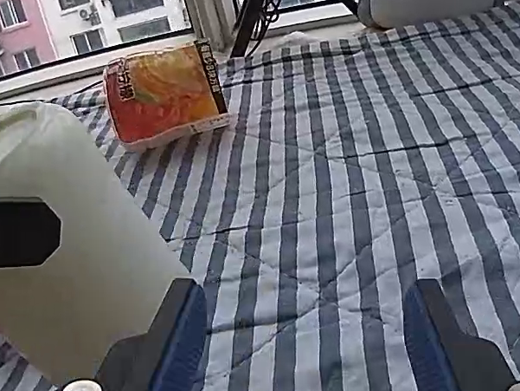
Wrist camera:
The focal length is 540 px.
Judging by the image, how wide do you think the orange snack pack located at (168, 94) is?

Side to side, the width of the orange snack pack located at (168, 94) is about 4 in.

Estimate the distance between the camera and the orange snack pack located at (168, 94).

The orange snack pack located at (168, 94) is at a depth of 17 in.

